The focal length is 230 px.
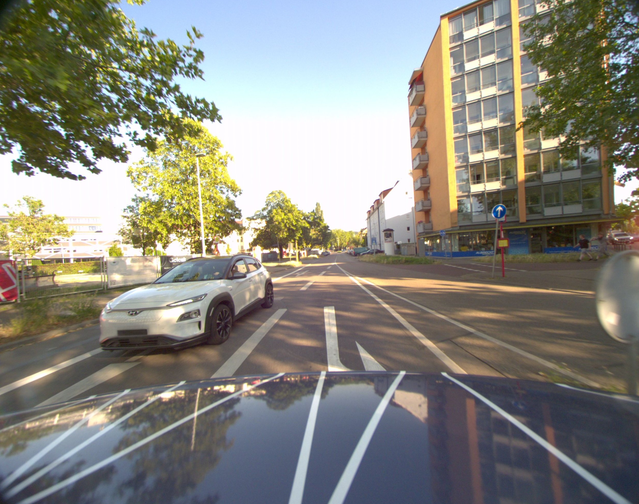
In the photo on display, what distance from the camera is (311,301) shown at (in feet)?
25.2

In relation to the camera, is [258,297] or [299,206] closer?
[258,297]

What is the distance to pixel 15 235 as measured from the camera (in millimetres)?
23686

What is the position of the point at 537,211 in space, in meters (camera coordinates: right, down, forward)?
(18.44, -3.38, 19.59)

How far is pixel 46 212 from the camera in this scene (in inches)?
934

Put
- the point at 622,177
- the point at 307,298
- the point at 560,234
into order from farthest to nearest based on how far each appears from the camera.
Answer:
1. the point at 560,234
2. the point at 622,177
3. the point at 307,298

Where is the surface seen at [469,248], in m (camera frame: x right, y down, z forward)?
(17.00, -0.37, 26.22)

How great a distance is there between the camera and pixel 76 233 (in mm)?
25278

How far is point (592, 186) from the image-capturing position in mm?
18609

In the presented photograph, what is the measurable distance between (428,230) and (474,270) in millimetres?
14564

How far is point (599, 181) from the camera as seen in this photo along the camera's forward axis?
58.1 ft

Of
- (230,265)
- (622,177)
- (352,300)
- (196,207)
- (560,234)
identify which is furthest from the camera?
(560,234)

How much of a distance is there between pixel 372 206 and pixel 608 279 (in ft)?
222

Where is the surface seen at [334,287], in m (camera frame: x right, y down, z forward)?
(0.66, 1.57, 10.28)

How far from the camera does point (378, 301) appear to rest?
695 centimetres

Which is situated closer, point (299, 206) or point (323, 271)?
point (323, 271)

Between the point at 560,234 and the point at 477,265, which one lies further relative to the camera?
the point at 560,234

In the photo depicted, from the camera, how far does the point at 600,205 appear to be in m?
17.7

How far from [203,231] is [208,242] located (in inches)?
124

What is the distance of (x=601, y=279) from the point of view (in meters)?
8.91

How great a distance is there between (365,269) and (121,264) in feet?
50.2

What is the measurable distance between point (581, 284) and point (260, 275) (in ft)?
36.6

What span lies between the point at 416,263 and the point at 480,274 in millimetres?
7576
